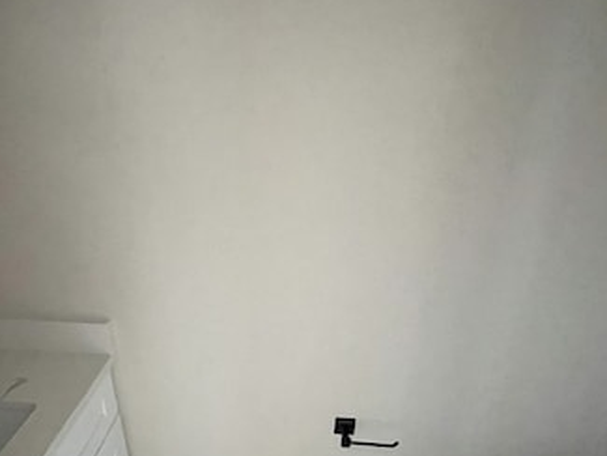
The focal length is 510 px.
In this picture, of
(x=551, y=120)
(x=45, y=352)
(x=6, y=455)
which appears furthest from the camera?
(x=45, y=352)

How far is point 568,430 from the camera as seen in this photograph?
4.67 ft

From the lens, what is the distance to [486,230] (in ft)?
4.16

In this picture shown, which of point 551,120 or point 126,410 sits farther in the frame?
point 126,410

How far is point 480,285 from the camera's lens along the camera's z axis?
1307 millimetres

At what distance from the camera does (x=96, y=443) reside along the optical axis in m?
1.29

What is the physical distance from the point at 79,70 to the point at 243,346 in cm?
80

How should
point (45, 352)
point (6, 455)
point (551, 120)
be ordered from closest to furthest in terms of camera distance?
point (6, 455) < point (551, 120) < point (45, 352)

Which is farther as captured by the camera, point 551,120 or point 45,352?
point 45,352

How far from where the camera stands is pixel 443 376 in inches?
55.1

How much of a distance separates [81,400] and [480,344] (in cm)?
106

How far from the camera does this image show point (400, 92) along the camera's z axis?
3.91ft

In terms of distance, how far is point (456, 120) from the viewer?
1.20m

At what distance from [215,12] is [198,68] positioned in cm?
12

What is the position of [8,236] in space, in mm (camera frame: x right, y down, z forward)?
(-800, 30, 1335)

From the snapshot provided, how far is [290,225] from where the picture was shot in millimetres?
1291

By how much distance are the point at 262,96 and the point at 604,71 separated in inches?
28.0

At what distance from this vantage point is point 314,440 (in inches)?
58.4

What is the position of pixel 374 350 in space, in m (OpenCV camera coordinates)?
(0.19, 0.35, 1.38)

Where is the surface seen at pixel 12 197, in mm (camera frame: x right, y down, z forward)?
(-761, -72, 1301)

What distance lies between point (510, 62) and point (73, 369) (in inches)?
51.6

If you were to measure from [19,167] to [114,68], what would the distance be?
14.1 inches
